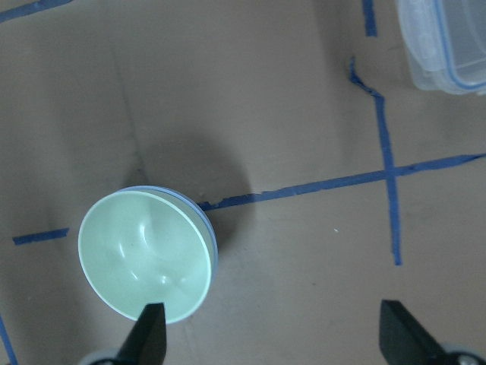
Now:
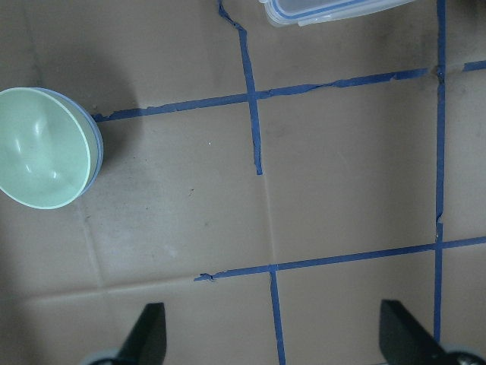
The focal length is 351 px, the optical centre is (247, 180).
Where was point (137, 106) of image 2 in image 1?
[250, 191]
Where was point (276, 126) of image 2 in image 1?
[420, 208]
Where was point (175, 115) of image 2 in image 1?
[295, 199]
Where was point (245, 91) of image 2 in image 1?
[382, 168]
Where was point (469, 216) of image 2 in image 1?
out of view
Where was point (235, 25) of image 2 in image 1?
[371, 92]
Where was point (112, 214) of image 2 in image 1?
[218, 313]
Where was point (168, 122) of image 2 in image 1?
[287, 207]
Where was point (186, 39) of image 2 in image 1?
[309, 112]
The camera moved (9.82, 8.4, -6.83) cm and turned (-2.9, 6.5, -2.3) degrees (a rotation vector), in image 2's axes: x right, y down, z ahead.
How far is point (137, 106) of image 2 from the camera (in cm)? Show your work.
Same point in image 1: (250, 191)
Lens distortion: small
Corrected for the turn = (250, 191) rotated by (2.9, -6.5, 2.3) degrees = (210, 173)
Disparity in x = 210 - 137 = 73 px
Pixels from centre = 210 - 247 = -37 px
Depth = (focal length · move right - pixels from centre · move ahead) / disparity = (351 · 9.82 - (-37) · (-6.83)) / 73 = (3446.82 - 252.71) / 73 = 3194.11 / 73 = 43.8 cm
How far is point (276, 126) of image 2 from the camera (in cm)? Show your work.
Same point in image 1: (420, 208)
Lens distortion: small
Corrected for the turn = (420, 208) rotated by (2.9, -6.5, 2.3) degrees = (372, 195)
Disparity in x = 372 - 276 = 96 px
Pixels from centre = 372 - 247 = 125 px
Depth = (focal length · move right - pixels from centre · move ahead) / disparity = (351 · 9.82 - 125 · (-6.83)) / 96 = (3446.82 - (-853.75)) / 96 = 4300.57 / 96 = 44.8 cm
